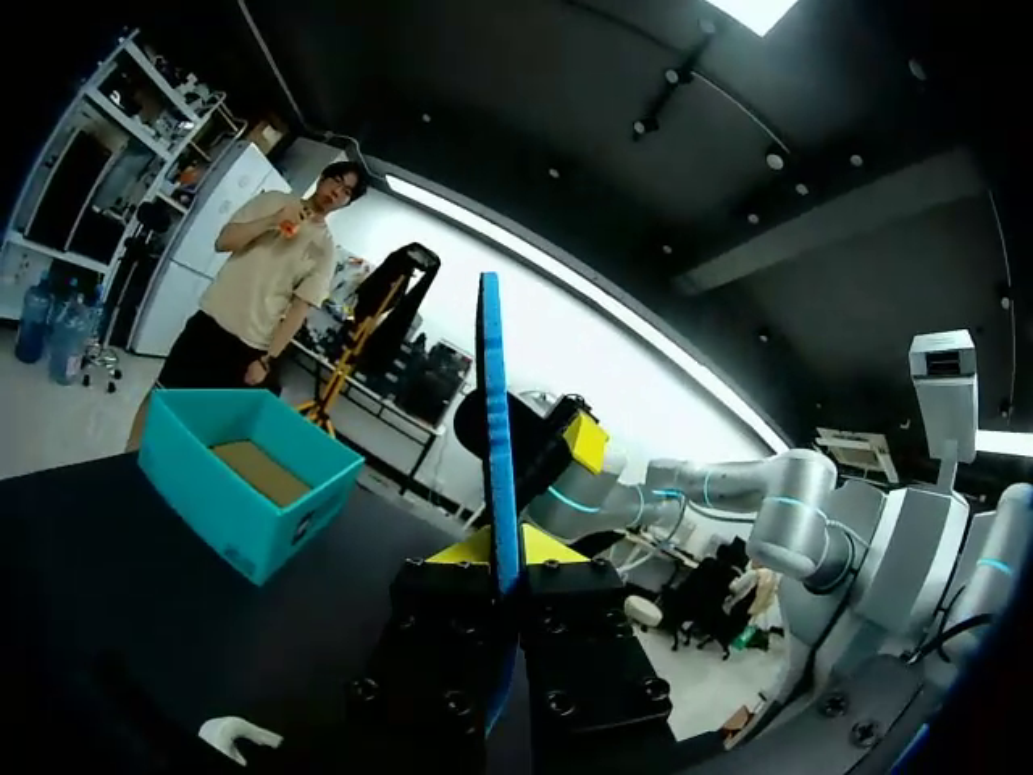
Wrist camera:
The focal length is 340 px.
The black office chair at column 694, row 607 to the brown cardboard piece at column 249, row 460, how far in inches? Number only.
140.6

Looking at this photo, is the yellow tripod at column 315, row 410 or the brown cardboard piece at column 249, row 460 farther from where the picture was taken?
yellow tripod

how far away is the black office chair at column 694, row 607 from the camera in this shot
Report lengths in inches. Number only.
98.1

